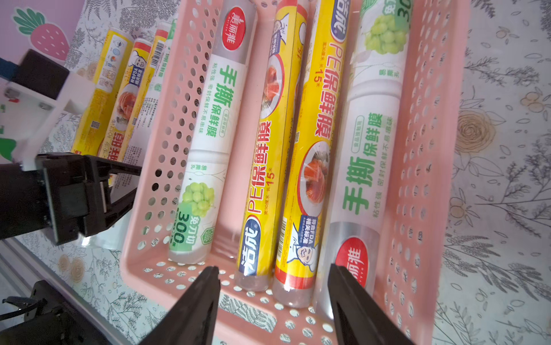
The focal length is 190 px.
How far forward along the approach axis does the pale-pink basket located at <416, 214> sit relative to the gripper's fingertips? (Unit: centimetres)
5.3 centimetres along the approach axis.

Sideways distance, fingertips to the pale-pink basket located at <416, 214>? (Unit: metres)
0.106 metres right.

